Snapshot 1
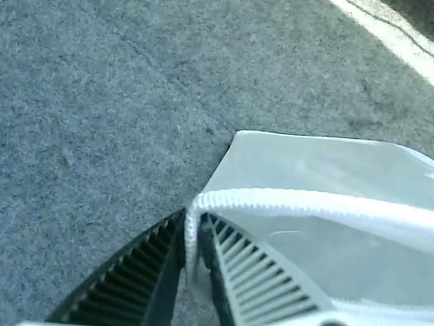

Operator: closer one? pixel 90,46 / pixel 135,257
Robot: pixel 135,257
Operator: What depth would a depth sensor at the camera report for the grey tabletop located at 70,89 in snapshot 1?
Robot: 12.3 inches
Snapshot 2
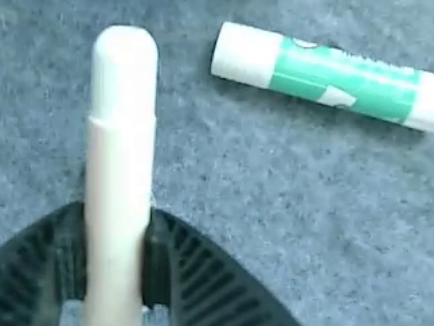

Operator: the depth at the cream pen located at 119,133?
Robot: 4.2 inches
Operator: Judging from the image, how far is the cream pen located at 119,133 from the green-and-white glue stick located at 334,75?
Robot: 4.9 inches
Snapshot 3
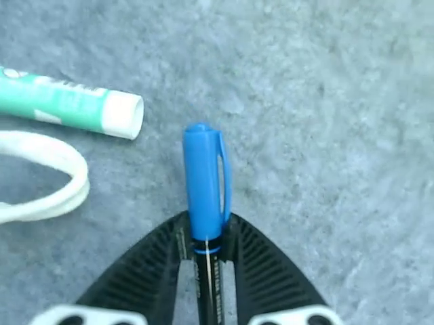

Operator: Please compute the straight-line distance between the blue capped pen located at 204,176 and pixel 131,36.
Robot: 3.4 inches
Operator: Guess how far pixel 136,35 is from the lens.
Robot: 6.0 inches
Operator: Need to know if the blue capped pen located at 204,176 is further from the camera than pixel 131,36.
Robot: nope
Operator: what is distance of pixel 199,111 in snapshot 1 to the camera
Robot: 12.5 inches
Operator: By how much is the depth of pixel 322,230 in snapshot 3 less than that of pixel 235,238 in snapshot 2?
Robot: 2.6 inches
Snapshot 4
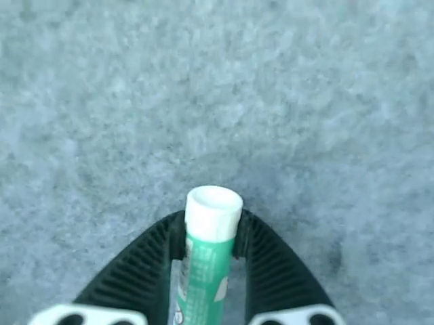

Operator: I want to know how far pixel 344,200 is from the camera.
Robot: 5.6 inches
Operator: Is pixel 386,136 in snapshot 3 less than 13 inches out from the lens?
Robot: yep
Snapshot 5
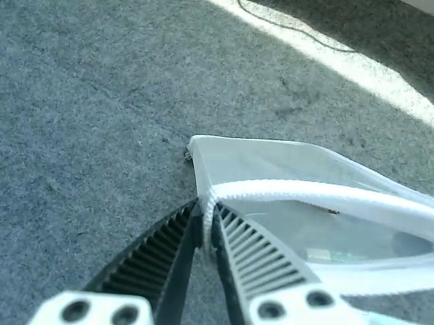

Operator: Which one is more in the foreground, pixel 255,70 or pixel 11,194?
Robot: pixel 11,194
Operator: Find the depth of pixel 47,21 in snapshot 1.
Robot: 12.8 inches
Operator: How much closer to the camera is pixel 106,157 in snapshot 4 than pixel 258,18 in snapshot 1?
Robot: 7.9 inches
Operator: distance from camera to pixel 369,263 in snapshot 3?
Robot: 6.6 inches
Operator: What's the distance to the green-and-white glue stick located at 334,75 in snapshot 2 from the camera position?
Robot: 8.4 inches
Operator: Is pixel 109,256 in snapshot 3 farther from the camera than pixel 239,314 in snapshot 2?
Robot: yep
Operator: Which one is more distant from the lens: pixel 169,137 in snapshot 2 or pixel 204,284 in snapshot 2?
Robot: pixel 169,137 in snapshot 2
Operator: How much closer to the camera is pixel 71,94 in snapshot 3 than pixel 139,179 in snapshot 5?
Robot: 6.5 inches
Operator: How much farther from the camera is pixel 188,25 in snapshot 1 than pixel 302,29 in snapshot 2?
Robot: 4.2 inches
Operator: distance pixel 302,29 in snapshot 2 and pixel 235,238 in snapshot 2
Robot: 3.2 inches
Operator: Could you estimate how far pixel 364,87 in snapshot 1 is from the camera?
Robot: 13.3 inches
